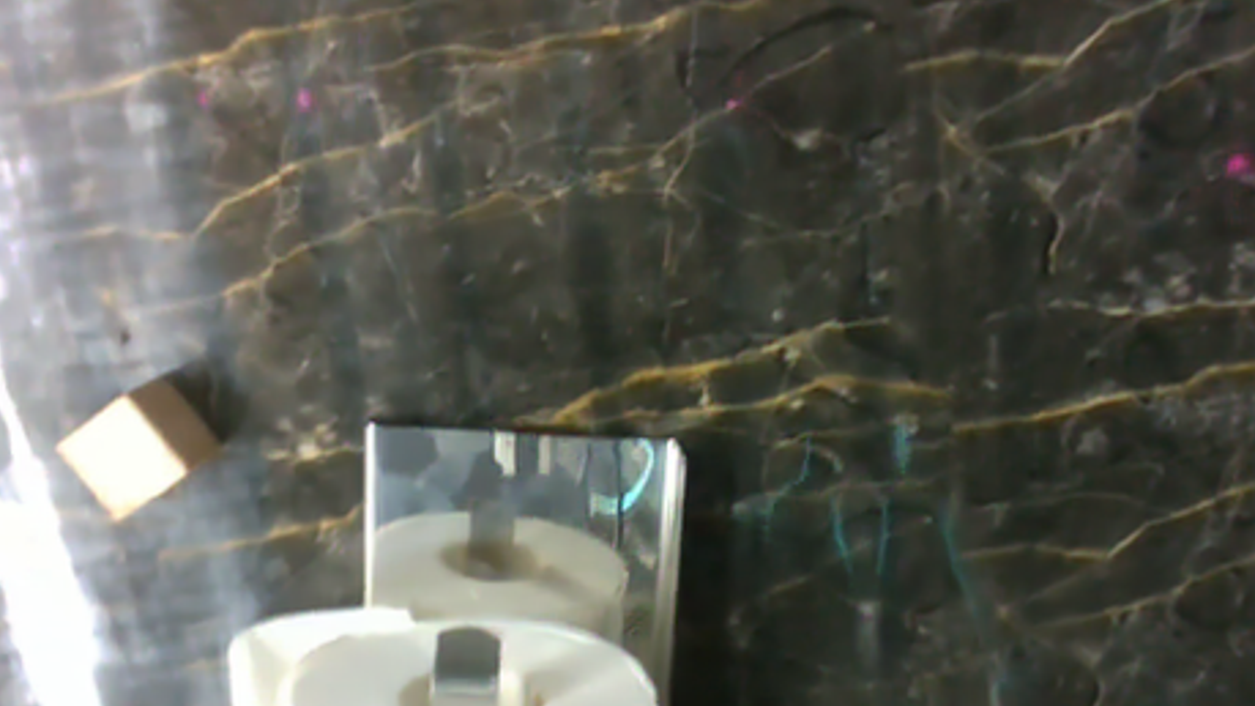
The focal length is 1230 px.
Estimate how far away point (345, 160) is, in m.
0.371
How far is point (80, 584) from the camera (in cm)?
41.9
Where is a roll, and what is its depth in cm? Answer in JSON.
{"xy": [561, 584], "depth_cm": 39.5}
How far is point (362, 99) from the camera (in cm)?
36.5
